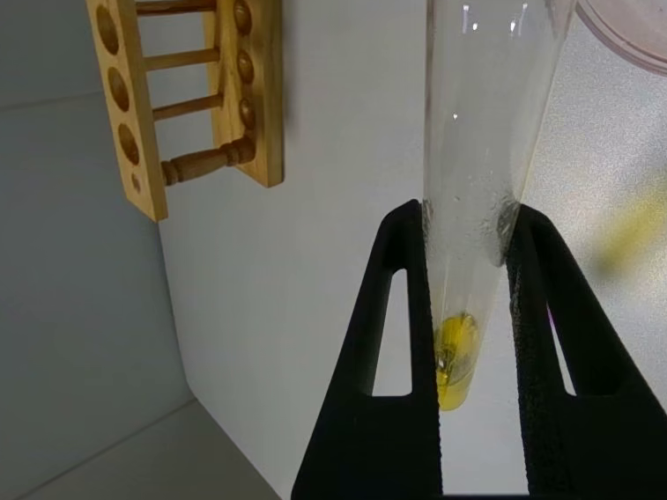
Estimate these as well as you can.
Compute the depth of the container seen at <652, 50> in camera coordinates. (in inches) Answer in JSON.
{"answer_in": 5.4}
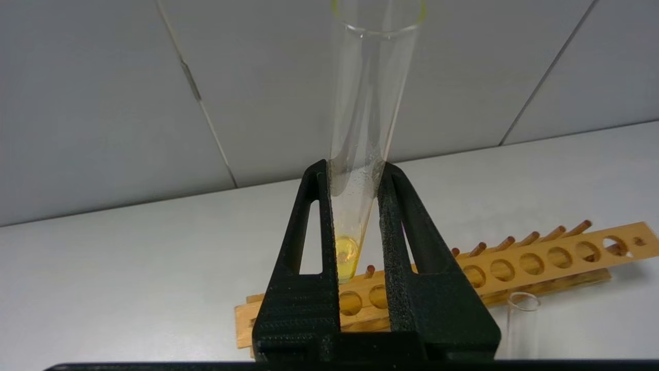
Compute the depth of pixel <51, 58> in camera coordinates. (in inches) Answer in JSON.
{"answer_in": 11.2}
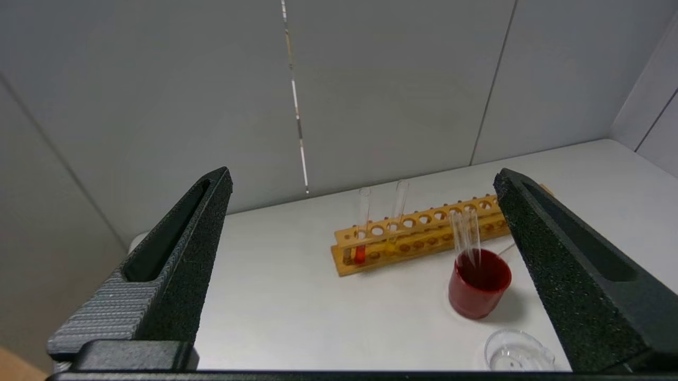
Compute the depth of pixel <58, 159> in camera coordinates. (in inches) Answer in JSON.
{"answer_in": 22.4}
